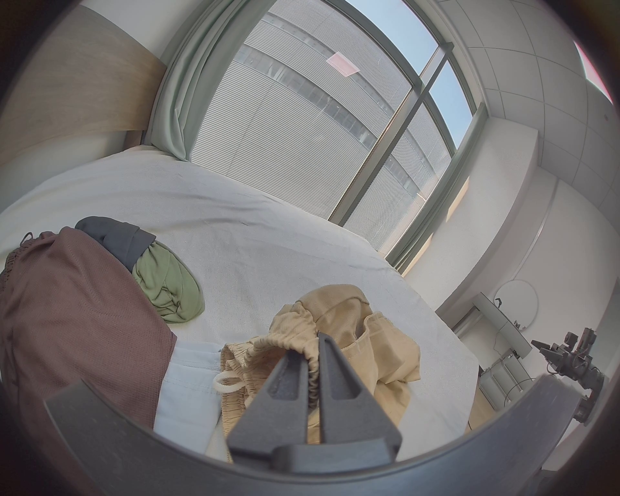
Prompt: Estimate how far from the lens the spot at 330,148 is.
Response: 1.226 meters

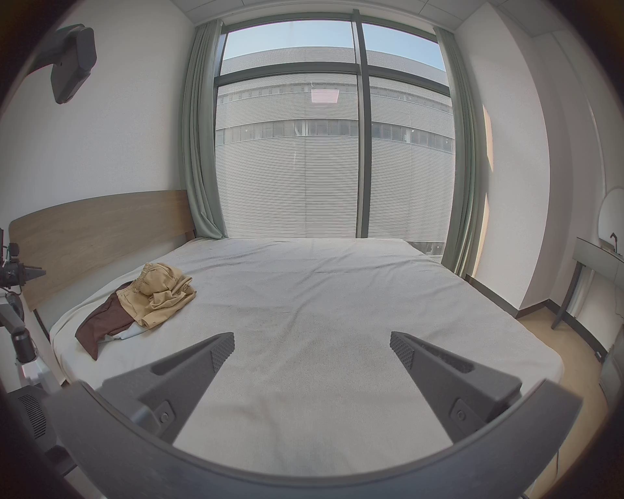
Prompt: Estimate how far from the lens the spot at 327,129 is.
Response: 1.324 meters

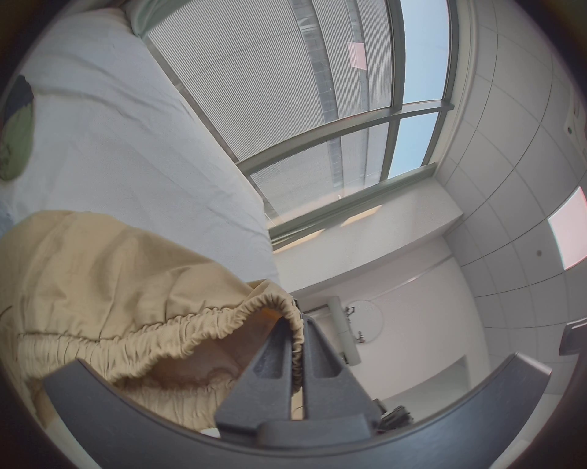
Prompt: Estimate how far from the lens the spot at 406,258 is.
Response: 2.317 meters

